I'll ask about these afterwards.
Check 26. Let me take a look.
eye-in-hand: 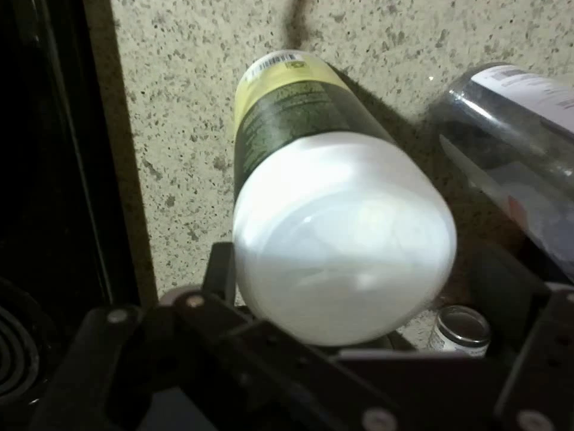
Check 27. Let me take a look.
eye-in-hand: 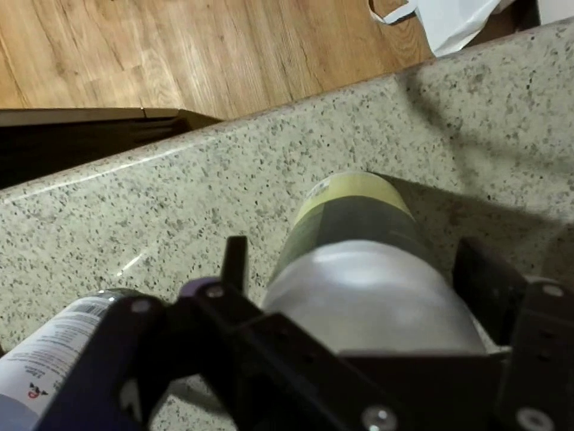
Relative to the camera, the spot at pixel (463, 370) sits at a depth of 0.094 m.
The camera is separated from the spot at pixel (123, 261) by 0.376 m.
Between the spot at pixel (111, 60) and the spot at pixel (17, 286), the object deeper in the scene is the spot at pixel (111, 60).
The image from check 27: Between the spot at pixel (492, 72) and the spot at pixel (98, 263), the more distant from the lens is the spot at pixel (98, 263).
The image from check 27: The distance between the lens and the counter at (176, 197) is 0.359 m.
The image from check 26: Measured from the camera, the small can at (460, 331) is 0.433 m away.
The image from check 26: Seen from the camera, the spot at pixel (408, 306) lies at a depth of 0.155 m.
